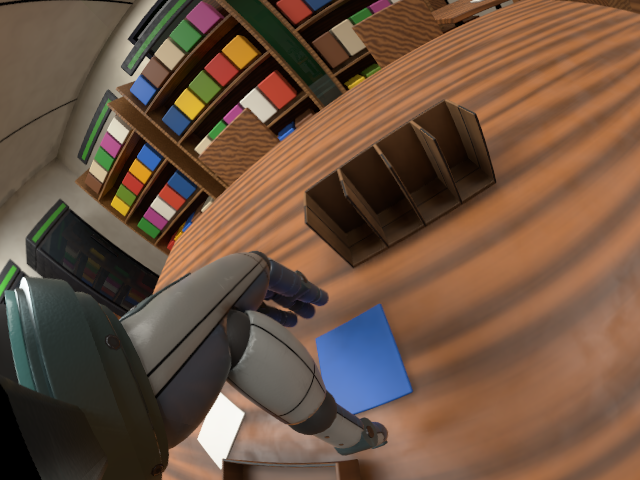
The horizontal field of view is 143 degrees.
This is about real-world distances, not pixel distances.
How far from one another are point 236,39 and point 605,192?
231.4 centimetres

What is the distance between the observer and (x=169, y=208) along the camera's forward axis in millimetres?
2554

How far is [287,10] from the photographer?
4.661 ft

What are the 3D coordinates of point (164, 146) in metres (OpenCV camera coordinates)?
(-1.564, -0.940, 2.124)

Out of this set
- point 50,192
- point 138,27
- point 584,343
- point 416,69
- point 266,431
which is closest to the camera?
point 584,343

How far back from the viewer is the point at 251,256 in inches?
4.63

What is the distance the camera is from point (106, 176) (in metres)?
2.17

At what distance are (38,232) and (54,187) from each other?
171.2cm

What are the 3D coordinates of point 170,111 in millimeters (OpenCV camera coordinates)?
(-1371, -1178, 1859)

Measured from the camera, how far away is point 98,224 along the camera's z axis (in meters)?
3.37

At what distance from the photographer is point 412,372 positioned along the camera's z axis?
6.01 inches

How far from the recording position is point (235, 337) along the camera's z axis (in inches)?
2.87

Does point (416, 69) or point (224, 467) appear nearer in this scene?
point (224, 467)

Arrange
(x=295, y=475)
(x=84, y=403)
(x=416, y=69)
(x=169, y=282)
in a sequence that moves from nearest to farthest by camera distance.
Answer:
(x=84, y=403) → (x=295, y=475) → (x=416, y=69) → (x=169, y=282)

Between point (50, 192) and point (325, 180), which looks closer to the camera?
point (325, 180)

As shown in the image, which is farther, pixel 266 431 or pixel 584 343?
pixel 266 431

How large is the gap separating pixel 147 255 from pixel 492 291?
5216 millimetres

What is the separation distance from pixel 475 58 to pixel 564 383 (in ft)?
1.72

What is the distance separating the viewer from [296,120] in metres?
2.22

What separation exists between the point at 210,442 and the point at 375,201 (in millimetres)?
333

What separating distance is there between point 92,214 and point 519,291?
17.482ft

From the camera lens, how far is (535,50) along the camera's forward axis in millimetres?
237

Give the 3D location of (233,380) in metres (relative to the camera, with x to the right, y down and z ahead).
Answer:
(-0.028, 0.046, 0.072)
